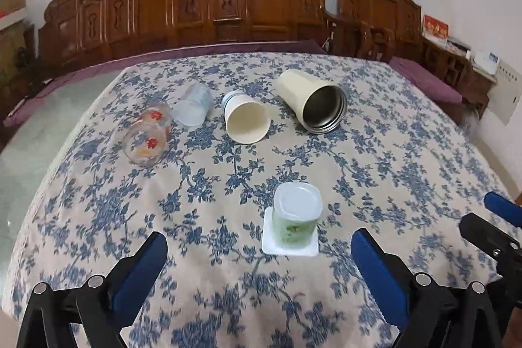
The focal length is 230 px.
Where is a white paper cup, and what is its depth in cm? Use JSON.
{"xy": [246, 117], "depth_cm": 34.0}
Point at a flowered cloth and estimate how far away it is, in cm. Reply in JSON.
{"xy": [226, 308], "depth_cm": 19.0}
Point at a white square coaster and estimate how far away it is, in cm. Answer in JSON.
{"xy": [269, 246], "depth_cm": 24.0}
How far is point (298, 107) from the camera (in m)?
0.355
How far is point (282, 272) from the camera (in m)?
0.219
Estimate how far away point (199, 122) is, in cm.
38.6
